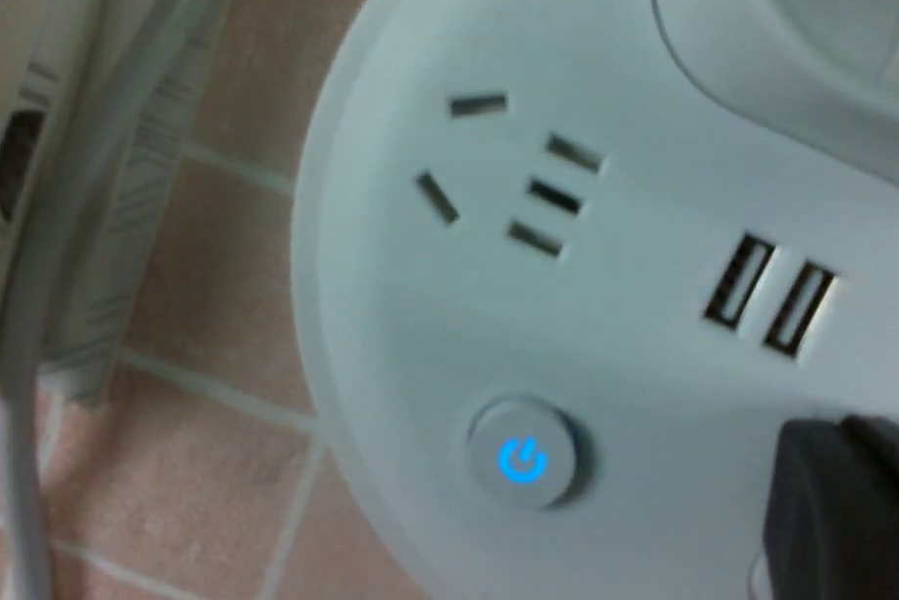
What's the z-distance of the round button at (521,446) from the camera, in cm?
It's roughly 12.3 cm from the lens.
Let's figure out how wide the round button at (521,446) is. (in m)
Around 0.015 m, I'd say.
